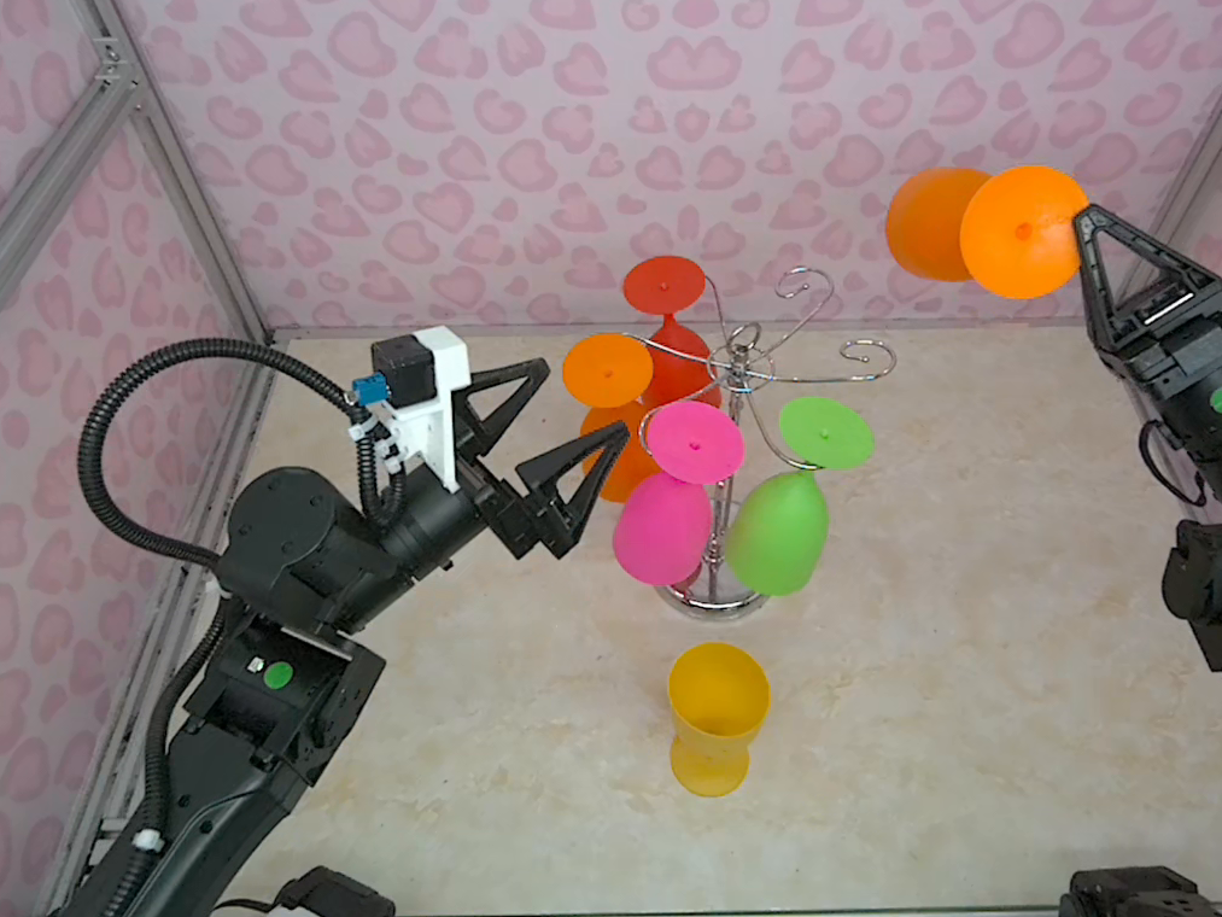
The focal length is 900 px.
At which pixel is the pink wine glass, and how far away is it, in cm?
(695, 447), 68.9 cm
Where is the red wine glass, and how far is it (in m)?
(667, 286), 0.815 m
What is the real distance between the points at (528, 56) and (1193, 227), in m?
0.825
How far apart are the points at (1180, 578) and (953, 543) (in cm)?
49.4
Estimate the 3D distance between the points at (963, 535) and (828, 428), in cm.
41.7
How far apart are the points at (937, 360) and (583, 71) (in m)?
0.585
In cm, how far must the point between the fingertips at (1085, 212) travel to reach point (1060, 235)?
1.8
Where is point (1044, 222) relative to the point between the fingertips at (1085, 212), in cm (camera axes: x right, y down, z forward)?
-2.2, 0.5, 0.3
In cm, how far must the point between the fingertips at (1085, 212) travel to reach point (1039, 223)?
2.5
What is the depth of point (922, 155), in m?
1.065
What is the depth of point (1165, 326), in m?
0.497
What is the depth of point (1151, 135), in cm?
104.9
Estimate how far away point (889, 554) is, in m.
1.012
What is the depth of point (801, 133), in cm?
104.7
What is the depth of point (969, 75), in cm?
99.5
